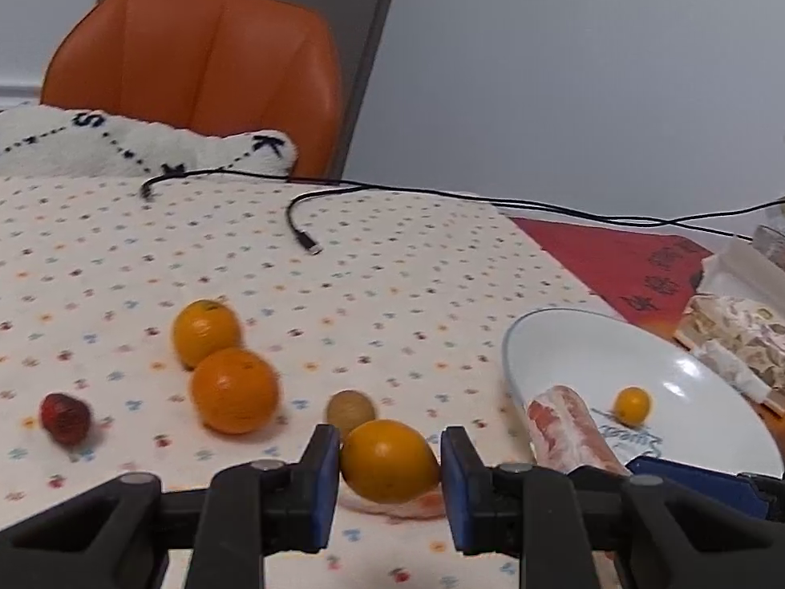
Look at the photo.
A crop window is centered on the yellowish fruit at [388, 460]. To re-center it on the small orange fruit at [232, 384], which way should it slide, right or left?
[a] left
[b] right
a
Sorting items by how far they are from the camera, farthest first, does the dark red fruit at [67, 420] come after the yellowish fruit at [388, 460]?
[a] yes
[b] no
b
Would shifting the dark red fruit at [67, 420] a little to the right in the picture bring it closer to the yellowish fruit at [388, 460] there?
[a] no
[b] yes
b
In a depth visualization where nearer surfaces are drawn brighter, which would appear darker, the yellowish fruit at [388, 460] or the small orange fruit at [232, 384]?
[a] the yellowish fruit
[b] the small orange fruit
b
